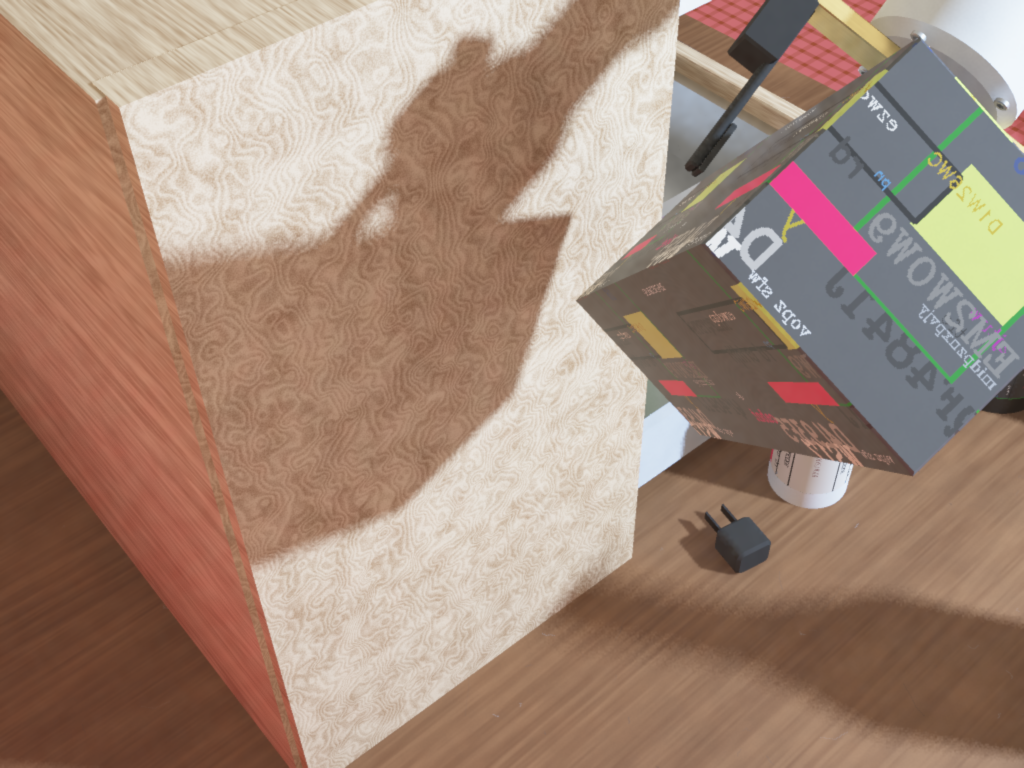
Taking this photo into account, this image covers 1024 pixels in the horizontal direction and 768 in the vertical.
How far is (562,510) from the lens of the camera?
0.695 m

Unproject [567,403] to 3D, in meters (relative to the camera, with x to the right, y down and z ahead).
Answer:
(0.028, 0.010, 0.634)

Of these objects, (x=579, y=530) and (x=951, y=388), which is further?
(x=579, y=530)

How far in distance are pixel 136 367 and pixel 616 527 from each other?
13.35 inches

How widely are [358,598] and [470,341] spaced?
147 mm

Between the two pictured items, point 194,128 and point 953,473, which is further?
point 953,473

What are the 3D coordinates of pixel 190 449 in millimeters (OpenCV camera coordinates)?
(-129, 26, 502)

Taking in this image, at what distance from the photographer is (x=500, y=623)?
722mm

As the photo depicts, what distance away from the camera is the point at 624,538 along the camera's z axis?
0.768m

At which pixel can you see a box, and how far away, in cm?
(838, 277), 29.9 cm

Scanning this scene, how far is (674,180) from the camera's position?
75.2 centimetres

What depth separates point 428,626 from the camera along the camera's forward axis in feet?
2.193

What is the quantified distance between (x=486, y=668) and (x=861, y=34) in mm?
455

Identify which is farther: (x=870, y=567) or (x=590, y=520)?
(x=870, y=567)

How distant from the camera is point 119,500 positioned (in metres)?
0.715

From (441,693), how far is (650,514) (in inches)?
7.32

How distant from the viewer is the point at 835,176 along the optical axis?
29.9cm

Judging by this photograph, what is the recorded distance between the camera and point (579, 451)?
2.198 feet
